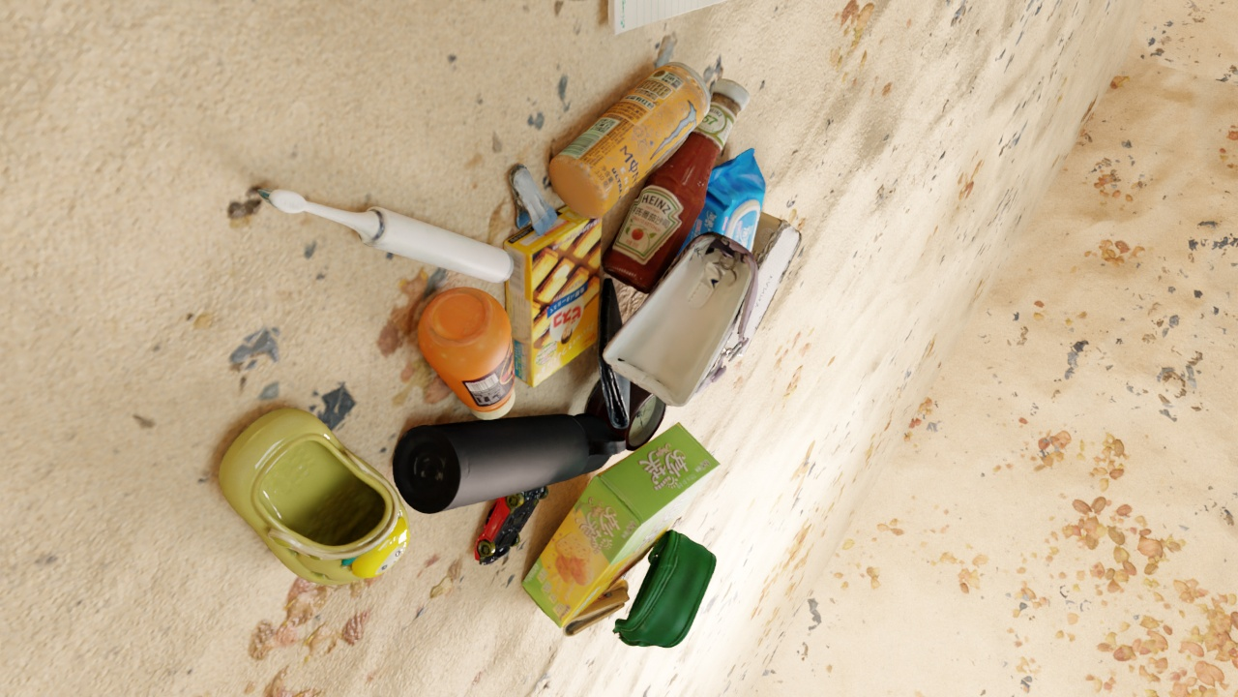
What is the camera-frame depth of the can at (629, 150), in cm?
71.0
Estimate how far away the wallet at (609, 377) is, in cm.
84.7
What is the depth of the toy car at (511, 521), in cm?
85.4
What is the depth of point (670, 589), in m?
1.001
